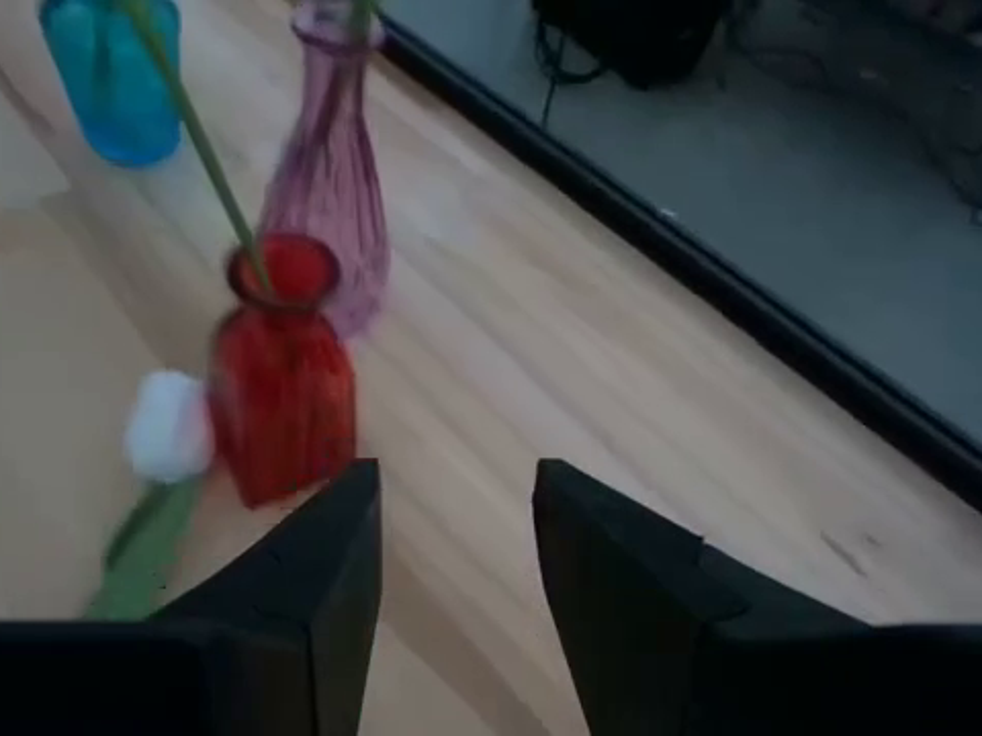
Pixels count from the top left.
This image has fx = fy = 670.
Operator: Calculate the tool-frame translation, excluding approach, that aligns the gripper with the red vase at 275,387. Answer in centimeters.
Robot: 5.6 cm left and 3.2 cm down.
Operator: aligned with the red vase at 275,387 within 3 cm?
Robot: No
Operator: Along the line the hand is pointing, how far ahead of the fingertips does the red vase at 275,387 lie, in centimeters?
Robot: 12.3 cm forward.
